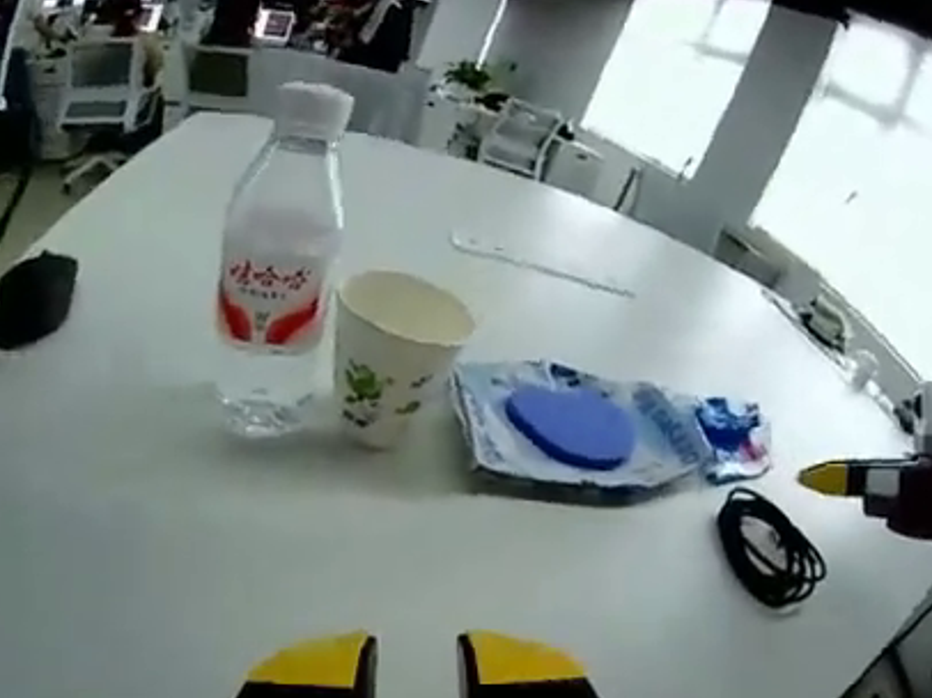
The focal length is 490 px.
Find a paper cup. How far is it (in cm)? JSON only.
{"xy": [386, 382], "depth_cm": 23.8}
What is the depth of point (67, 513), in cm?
18.3
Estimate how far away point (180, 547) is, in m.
0.195
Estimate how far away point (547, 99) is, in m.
4.089
